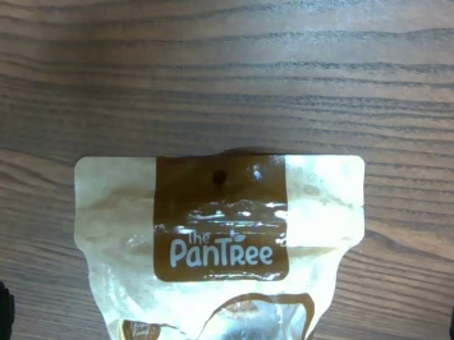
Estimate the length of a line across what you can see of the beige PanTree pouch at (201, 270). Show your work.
Actual size ≈ 13.7 cm
Edges: (90, 270), (336, 270)
Size in pixels = 336 − 90 = 246 px
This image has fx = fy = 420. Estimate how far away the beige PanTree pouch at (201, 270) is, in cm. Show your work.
Depth = focal length × actual size / size in pixels = 420 × 13.7 / 246 = 23.4 cm
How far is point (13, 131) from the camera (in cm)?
22.1
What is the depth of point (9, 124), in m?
0.219
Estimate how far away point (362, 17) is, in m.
0.204
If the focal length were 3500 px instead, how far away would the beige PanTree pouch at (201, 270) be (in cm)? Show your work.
Depth = focal length × actual size / size in pixels = 3500 × 13.7 / 246 = 194.9 cm
